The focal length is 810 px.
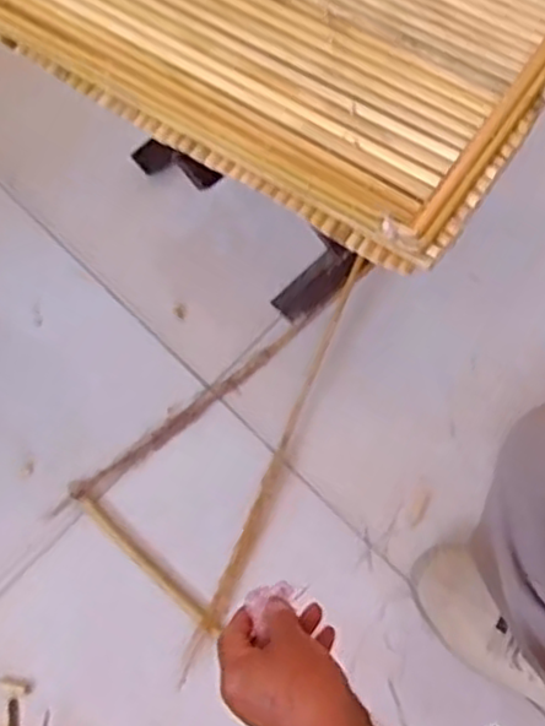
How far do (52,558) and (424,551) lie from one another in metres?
0.337

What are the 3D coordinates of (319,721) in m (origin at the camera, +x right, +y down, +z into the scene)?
(0.027, 0.189, 0.432)

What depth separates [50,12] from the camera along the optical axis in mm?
532

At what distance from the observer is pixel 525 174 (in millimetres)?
774

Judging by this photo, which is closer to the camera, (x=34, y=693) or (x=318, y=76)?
(x=318, y=76)

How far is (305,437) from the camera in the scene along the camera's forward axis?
2.498 ft

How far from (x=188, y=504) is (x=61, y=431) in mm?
145

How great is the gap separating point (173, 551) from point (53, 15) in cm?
45.1

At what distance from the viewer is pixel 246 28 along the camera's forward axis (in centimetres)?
50.8

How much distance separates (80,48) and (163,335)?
333 mm

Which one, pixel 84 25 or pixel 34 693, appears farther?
pixel 34 693

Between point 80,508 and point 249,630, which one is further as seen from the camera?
point 80,508

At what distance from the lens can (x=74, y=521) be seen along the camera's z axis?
30.88 inches

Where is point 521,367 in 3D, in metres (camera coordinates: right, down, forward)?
(0.237, 0.004, 0.741)

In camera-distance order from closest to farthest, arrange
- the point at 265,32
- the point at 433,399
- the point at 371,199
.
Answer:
the point at 371,199, the point at 265,32, the point at 433,399

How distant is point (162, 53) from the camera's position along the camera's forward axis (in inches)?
20.15

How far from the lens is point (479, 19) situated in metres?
0.481

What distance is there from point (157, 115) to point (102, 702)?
508 millimetres

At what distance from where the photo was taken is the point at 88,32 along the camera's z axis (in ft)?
1.717

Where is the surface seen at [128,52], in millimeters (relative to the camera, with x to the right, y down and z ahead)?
(-86, -193, 515)

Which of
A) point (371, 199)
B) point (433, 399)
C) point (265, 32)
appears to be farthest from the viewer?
point (433, 399)

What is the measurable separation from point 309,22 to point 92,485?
46.9 cm

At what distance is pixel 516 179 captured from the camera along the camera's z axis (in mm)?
772
